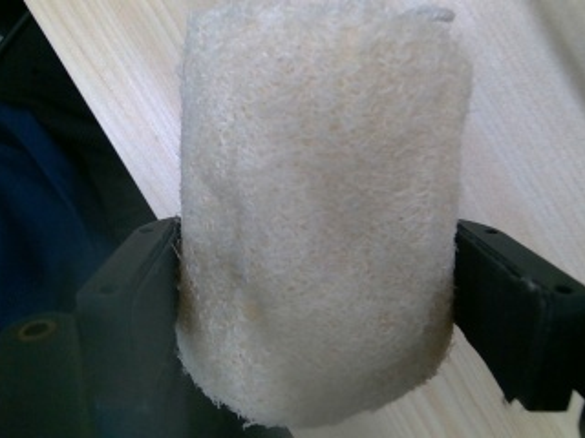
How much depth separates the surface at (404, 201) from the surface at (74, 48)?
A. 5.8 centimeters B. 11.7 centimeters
B. 11.7 centimeters
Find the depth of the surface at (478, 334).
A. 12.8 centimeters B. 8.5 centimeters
B. 8.5 centimeters
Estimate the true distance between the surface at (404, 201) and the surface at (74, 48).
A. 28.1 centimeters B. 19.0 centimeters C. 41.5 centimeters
B. 19.0 centimeters
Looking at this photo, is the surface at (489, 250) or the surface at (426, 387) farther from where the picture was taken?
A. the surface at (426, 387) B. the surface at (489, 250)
A. the surface at (426, 387)
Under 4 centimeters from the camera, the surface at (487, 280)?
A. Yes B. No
B. No
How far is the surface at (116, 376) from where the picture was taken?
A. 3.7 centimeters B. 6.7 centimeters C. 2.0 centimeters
B. 6.7 centimeters
